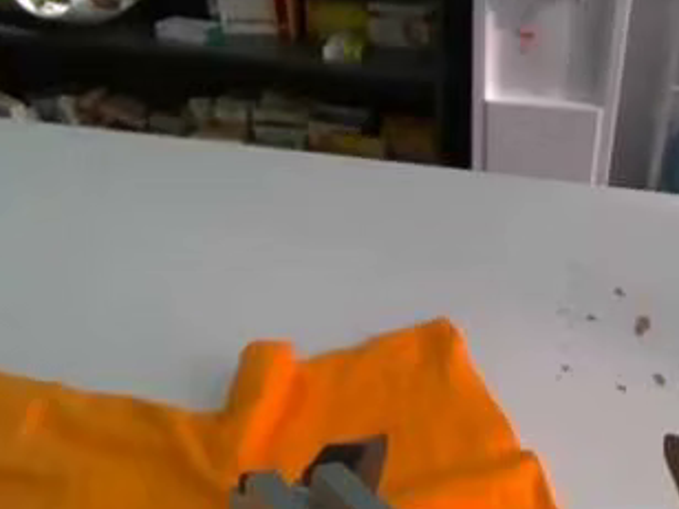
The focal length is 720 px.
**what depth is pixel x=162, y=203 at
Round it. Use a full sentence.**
The camera sees pixel x=162, y=203 at a depth of 54 cm.

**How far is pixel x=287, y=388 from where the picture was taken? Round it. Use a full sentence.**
The distance from the camera to pixel x=287, y=388 comes out to 37 cm.

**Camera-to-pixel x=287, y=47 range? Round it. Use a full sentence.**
As far as I can tell, pixel x=287, y=47 is 177 cm from the camera.

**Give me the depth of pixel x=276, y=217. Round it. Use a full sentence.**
The distance from the camera to pixel x=276, y=217 comes out to 51 cm.

